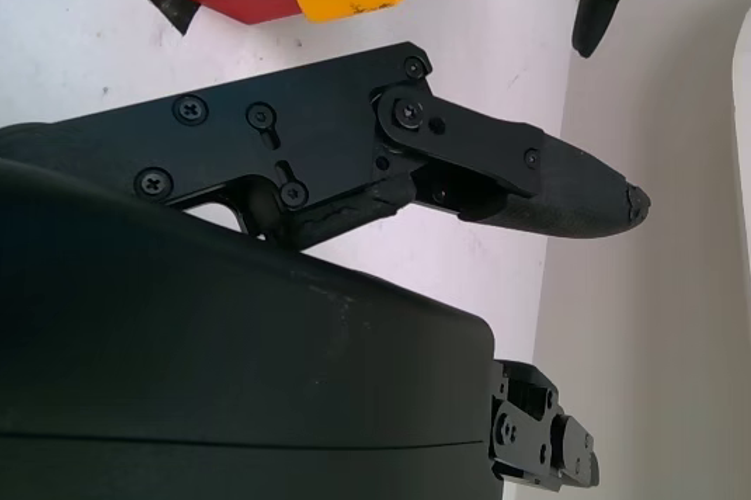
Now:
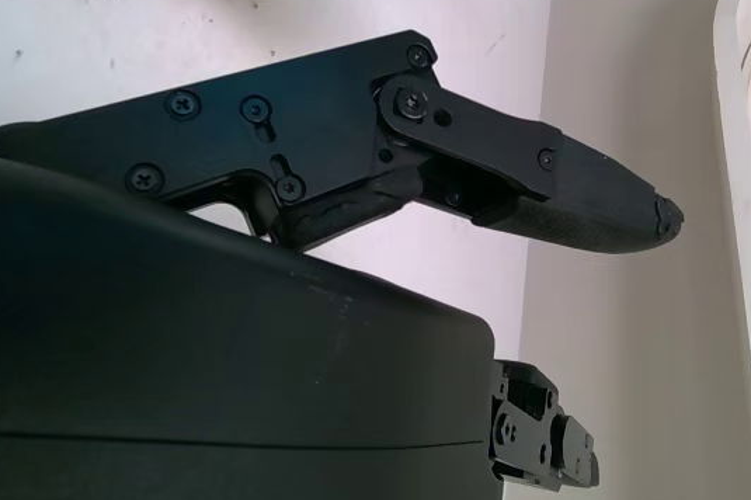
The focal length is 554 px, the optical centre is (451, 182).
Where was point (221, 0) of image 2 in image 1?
[271, 41]
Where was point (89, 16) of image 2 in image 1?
[161, 56]
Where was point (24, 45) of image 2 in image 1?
[109, 82]
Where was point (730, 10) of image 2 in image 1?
[749, 47]
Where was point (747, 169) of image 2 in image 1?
out of view
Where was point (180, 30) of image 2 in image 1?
[235, 67]
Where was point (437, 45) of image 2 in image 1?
[462, 76]
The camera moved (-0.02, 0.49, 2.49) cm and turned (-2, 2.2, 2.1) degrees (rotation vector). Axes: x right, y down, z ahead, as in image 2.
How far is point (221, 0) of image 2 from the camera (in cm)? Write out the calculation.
In image 1: (271, 41)
Lens distortion: small
With the camera's turn undone = (271, 41) rotated by (2, -2.2, -2.1) degrees = (240, 25)
Parallax in y = 25 − 0 = 25 px
Pixels from centre = 25 − 182 = -157 px
Depth = (focal length × move down − pixels from centre × move ahead) ÷ parallax = (554 × 0.49 − (-157) × 2.49) ÷ 25 = (271.46 − (-390.93)) ÷ 25 = 662.39 ÷ 25 = 26.5 cm
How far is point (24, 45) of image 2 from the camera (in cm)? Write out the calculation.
In image 1: (109, 82)
Lens distortion: small
With the camera's turn undone = (109, 82) rotated by (2, -2.2, -2.1) degrees = (73, 73)
Parallax in x = 73 − 24 = 49 px
Pixels from centre = 73 − 451 = -378 px
Depth = (focal length × move right − pixels from centre × move ahead) ÷ parallax = (554 × (-0.02) − (-378) × 2.49) ÷ 49 = (-11.08 − (-941.22)) ÷ 49 = 930.14 ÷ 49 = 19.0 cm
